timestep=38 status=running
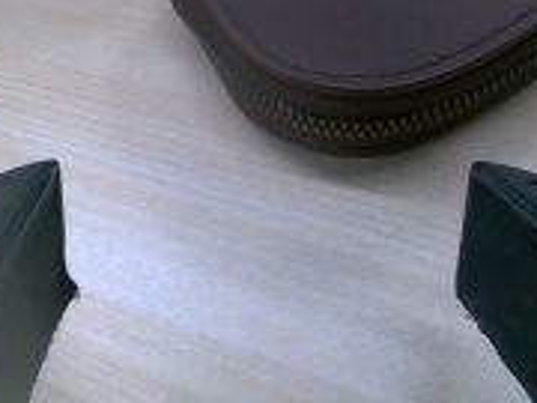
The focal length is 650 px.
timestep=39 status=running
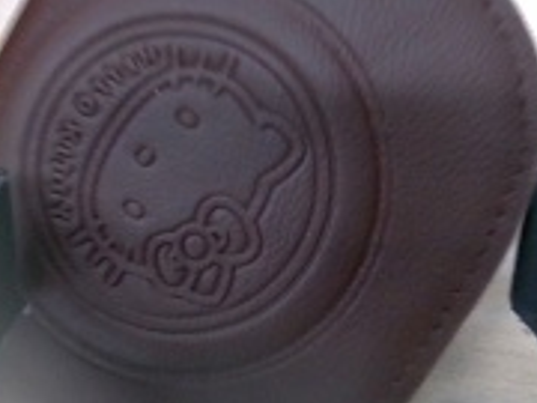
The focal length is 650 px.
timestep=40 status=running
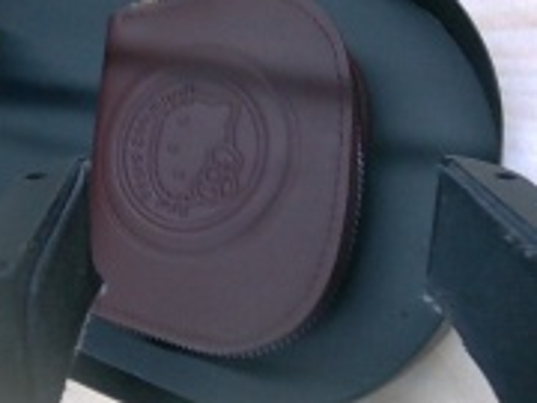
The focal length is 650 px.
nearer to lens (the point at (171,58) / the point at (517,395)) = the point at (517,395)
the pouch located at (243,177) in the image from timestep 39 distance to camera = 0.098 meters
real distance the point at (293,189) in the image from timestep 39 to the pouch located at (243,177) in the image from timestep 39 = 0.008 meters
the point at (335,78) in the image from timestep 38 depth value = 0.134 meters
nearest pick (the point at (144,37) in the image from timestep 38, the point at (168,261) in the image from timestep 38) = the point at (168,261) in the image from timestep 38
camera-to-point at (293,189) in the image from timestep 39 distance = 0.098 meters
